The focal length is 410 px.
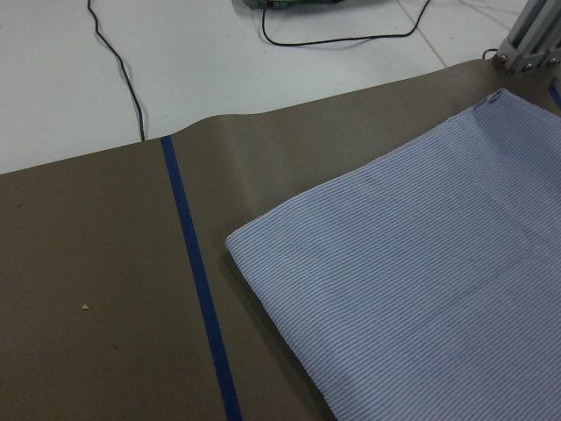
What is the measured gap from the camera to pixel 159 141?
0.387 meters

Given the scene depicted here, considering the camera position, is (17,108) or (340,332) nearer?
(340,332)

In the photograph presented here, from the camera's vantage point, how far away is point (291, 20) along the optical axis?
2.089ft

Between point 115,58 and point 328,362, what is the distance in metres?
0.520

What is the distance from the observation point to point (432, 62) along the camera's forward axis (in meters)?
0.601

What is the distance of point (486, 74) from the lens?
437 mm

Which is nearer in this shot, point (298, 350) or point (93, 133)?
point (298, 350)

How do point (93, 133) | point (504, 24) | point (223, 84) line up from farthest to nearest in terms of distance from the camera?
point (504, 24) > point (223, 84) > point (93, 133)

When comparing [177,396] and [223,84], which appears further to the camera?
[223,84]

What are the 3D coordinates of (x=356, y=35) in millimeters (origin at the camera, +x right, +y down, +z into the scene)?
(115, -272, 624)

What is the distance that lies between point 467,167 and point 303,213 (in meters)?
0.165

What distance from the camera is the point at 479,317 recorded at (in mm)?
312

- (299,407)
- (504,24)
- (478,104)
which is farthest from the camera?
(504,24)

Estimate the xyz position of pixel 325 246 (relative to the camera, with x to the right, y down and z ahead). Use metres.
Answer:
(0.037, 0.028, 0.337)

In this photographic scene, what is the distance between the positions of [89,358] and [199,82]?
1.311ft

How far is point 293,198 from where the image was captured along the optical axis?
1.116 feet

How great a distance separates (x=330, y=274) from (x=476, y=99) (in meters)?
0.253

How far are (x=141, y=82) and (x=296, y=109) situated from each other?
0.894 feet

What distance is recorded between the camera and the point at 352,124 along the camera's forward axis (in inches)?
15.89

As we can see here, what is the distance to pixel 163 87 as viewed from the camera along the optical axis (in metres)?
0.562

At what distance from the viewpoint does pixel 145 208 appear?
35.3 centimetres

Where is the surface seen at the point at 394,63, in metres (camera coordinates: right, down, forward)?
(0.166, -0.219, 0.598)

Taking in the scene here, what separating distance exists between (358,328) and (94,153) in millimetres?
281
